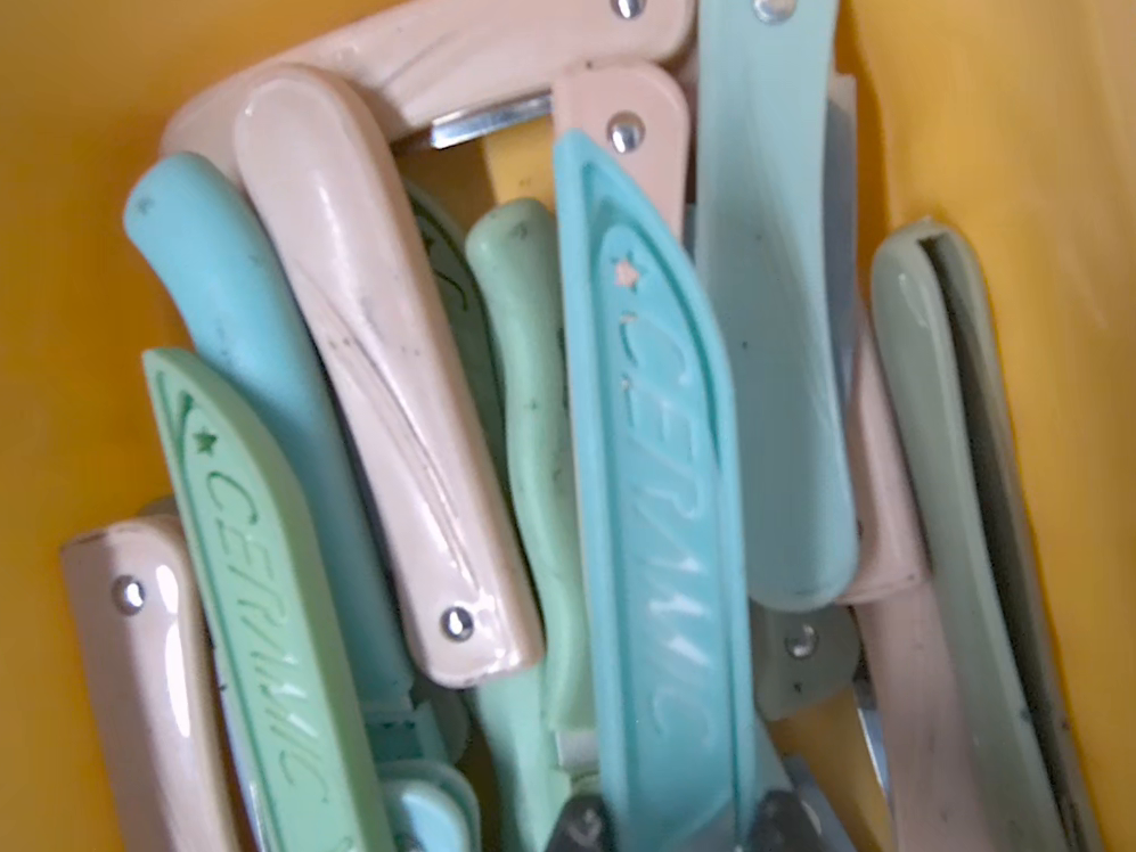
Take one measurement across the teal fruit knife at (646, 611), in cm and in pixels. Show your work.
Physical size ≈ 1.8 cm
Opposite edges: (589, 617), (745, 603)
Apparent size = sqrt((745 - 589)^2 + (617 - 603)^2) = 157 px
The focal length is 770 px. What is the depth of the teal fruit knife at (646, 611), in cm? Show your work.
Distance from the camera = focal length * physical size / apparent size = 770 * 1.8 / 157 = 8.8 cm
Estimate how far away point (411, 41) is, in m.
0.125
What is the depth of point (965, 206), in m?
0.105
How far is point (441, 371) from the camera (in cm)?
12.1
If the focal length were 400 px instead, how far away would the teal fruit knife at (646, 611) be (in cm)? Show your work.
Distance from the camera = focal length * physical size / apparent size = 400 * 1.8 / 157 = 4.6 cm
